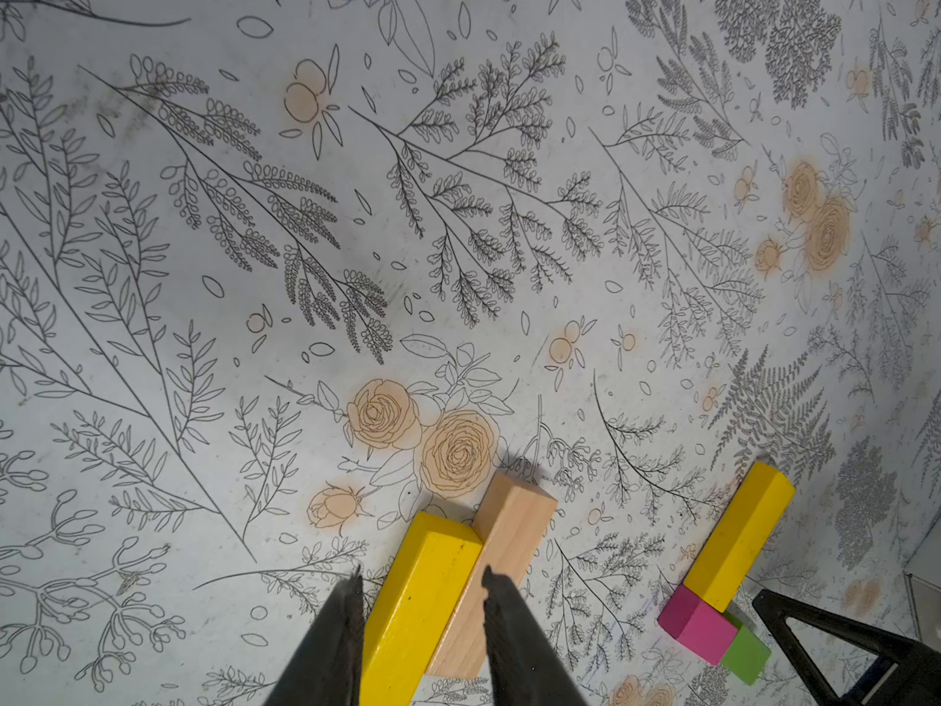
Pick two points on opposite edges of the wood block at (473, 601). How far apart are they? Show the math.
True size ≈ 9.3 cm
Edges: (439, 677), (529, 483)
Size in pixels = sqrt((529 - 439)^2 + (677 - 483)^2) = 214 px
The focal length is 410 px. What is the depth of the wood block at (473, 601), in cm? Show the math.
Distance from the camera = focal length * true size / size in pixels = 410 * 9.3 / 214 = 17.8 cm
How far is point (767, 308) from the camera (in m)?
0.24
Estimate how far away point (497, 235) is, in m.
0.17
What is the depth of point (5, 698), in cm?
13.3
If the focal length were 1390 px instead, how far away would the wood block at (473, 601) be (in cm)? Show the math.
Distance from the camera = focal length * true size / size in pixels = 1390 * 9.3 / 214 = 60.4 cm
